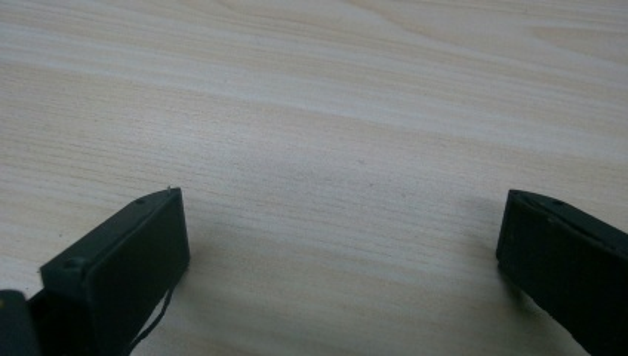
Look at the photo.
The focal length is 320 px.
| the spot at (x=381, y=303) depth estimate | 9.4 centimetres. |
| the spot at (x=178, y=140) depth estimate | 11.8 centimetres. |
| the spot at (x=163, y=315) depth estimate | 9.1 centimetres. |
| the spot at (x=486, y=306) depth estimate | 9.4 centimetres. |
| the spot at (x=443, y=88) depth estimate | 13.1 centimetres. |
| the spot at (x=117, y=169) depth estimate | 11.2 centimetres. |
